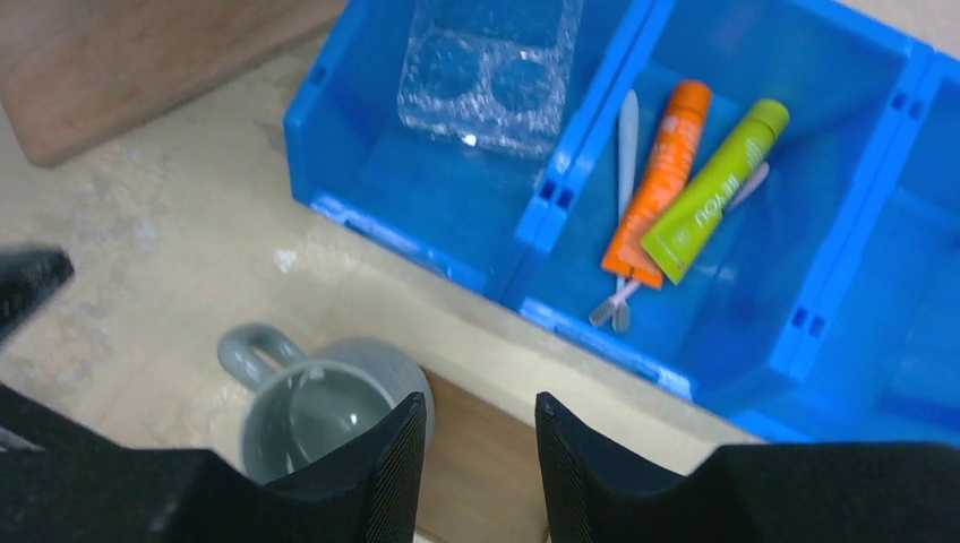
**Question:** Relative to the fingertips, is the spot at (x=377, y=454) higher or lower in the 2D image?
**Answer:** Lower

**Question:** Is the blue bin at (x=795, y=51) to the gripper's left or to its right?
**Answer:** Right

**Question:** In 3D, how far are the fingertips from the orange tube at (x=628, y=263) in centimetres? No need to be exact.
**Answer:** 24 cm

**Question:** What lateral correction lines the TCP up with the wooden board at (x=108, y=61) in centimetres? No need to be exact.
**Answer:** Left 28 cm

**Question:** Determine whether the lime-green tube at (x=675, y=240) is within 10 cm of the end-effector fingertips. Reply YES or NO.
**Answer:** NO

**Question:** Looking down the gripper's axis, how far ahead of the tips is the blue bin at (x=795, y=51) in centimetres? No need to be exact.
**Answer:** 24 cm

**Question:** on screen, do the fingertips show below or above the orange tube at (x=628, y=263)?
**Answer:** Below

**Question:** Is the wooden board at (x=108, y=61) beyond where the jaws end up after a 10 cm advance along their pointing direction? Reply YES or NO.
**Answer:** YES

